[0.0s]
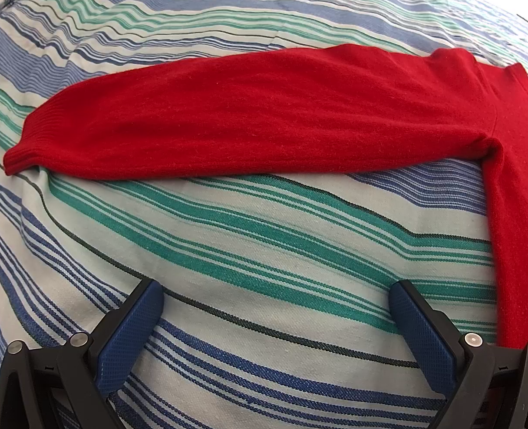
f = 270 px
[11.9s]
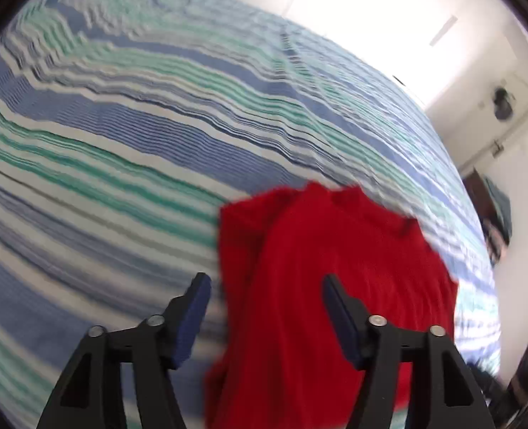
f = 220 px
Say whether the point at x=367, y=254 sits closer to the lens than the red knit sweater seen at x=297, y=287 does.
Nope
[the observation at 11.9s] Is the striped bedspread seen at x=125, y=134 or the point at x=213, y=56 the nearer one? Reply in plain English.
I'd say the striped bedspread seen at x=125, y=134.
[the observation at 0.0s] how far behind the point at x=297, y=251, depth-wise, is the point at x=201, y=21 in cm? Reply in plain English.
Looks like 12.1 centimetres.
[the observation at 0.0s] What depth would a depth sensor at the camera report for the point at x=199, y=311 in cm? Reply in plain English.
That's 8.7 centimetres.
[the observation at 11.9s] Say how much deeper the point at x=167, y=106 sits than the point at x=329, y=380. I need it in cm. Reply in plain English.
It's 7.0 centimetres deeper.
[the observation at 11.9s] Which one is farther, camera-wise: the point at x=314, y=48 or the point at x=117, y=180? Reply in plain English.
The point at x=314, y=48.
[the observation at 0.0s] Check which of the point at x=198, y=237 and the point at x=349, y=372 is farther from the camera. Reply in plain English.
The point at x=198, y=237, it's more distant.
